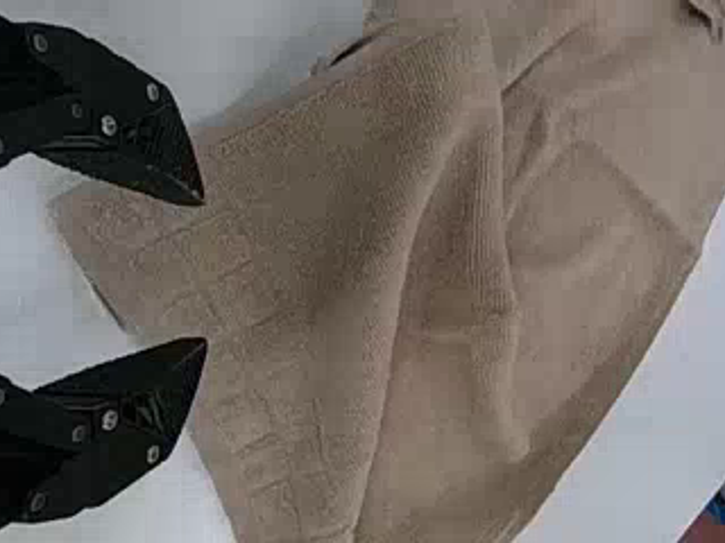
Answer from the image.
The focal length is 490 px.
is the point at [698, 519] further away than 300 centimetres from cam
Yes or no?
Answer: no
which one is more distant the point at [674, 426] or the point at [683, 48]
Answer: point at [674, 426]
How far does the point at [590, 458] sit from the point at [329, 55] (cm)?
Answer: 33.5
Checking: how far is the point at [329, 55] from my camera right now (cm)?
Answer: 25.0
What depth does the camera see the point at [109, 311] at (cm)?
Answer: 23.4
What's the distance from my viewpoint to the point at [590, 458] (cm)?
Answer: 36.5
